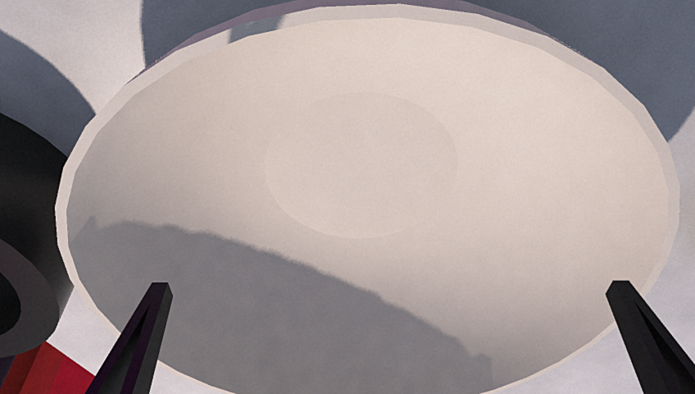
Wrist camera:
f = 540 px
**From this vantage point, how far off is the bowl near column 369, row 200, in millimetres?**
About 227 millimetres.

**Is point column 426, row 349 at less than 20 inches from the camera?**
Yes.

